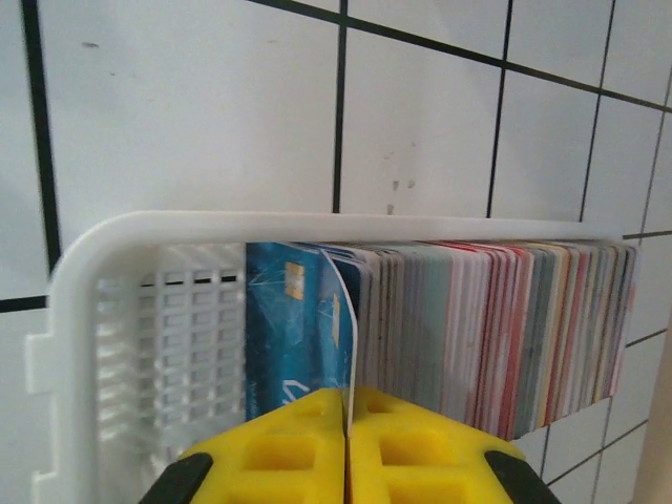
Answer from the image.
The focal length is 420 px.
### Find the distance between point (30, 18) and point (214, 293). Give it in centimetres. Answer in JSON.
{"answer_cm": 9.6}

### camera to point (30, 18) distance pls
Give it in centimetres. Answer in JSON.
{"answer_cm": 11.1}

### What is the range offset of point (506, 169) behind point (478, 348) (centimetres)? Answer in JSON.
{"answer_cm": 8.0}

### how far away is point (60, 138) from point (478, 348)
Give it in centimetres. Answer in JSON.
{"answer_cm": 15.1}

### Depth of point (352, 397) from the viewer (centimetres)? Answer in JSON.
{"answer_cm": 7.9}

### From this vantage point, how far off is point (214, 293) (centimetres)? Answer in JSON.
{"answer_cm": 15.3}

